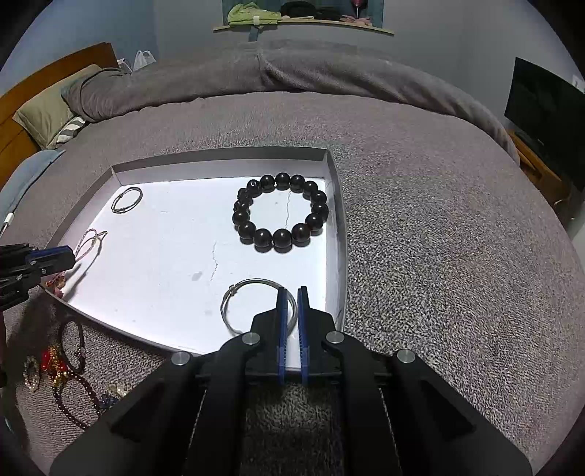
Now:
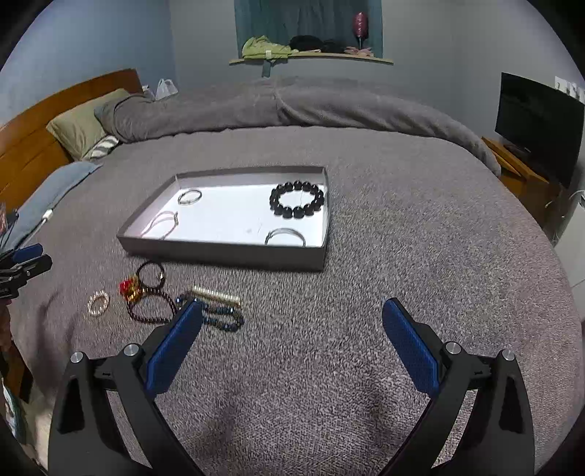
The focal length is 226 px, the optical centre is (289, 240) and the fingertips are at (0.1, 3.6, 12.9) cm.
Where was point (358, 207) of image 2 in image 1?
[386, 226]
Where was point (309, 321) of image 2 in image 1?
out of view
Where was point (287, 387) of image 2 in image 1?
out of view
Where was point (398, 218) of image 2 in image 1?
[446, 250]
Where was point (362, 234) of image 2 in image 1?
[395, 288]
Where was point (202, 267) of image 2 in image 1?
[126, 349]
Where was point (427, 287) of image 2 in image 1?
[486, 389]
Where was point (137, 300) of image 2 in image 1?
[63, 383]
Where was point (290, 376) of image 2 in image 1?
out of view
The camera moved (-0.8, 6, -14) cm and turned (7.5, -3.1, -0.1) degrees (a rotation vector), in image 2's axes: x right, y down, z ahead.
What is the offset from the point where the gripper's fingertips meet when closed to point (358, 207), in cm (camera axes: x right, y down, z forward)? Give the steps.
Match in image 1: (386, 226)
Lens distortion: small
With the camera's turn undone = (386, 226) rotated by (-7.5, 3.1, 0.1) degrees = (401, 256)
Shift in y = 256 − 207 = 49 px
Pixels from centre = 256 − 240 = 16 px
Depth = (focal length × move down − pixels from centre × move ahead) / shift = (226 × 6 − 16 × (-14)) / 49 = (1356 − (-224)) / 49 = 1580 / 49 = 32.2 cm
Right of the camera ≈ 10.3 cm
Down from the camera ≈ -4.9 cm
Offset = (right, down, depth) − fingertips = (10.3, -4.9, 32.2) − (0.1, 3.6, 12.9) = (10.2, -8.5, 19.3) cm
Would the fingertips close on that exact spot? no
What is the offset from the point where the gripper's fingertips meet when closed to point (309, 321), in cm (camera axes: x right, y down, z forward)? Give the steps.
Match in image 1: out of view, so can't triangulate
Estimated depth ≈ 19.0 cm
Right of the camera ≈ 1.7 cm
Down from the camera ≈ 7.2 cm
Offset = (right, down, depth) − fingertips = (1.7, 7.2, 19.0) − (0.1, 3.6, 12.9) = (1.6, 3.6, 6.1) cm
Would the fingertips close on that exact spot? no
